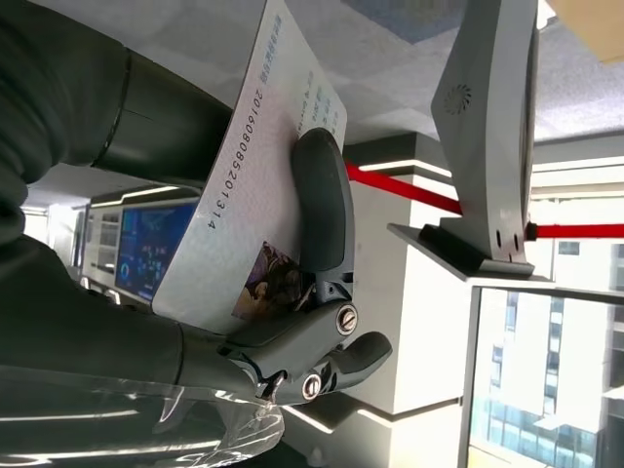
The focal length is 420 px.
the spot at (571, 69) distance from viewpoint:
2.09 metres.
the spot at (381, 47) distance to camera:
2.02 metres.
distance camera to the spot at (435, 174):
3.45 metres.
the spot at (194, 19) observed depth:
1.92 metres.
shallower of the spot at (397, 392) and the spot at (453, 85):
The spot at (453, 85).
